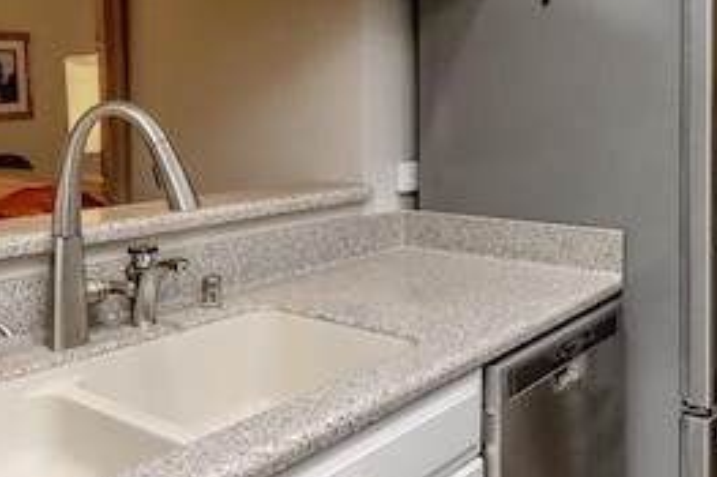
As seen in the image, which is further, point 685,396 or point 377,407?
point 685,396

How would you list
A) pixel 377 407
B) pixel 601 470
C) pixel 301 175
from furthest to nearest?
pixel 301 175 → pixel 601 470 → pixel 377 407

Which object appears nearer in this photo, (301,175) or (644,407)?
(644,407)

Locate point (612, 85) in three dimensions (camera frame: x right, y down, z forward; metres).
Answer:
(0.59, -0.36, 1.82)

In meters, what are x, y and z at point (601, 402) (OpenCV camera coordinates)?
(0.53, 0.35, 1.79)

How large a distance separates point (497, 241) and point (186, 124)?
1084 mm

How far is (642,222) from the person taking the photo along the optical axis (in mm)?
1836

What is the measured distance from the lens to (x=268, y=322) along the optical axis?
5.47 ft

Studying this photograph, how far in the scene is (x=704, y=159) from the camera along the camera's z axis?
5.67 ft

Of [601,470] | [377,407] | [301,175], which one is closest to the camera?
[377,407]

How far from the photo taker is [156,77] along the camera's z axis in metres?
2.61

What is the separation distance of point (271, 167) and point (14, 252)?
104 centimetres

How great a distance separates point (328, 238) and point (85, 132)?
2.75 ft

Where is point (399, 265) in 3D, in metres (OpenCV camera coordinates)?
(0.10, 0.06, 2.04)

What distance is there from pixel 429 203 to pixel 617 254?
0.55 metres

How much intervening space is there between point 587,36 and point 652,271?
56 centimetres

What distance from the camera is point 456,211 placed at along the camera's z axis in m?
2.16

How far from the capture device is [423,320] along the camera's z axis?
1.54 m

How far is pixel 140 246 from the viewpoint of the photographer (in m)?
1.55

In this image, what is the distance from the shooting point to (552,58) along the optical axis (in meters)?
1.91

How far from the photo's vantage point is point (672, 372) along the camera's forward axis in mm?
1853

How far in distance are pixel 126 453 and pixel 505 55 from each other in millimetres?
1298
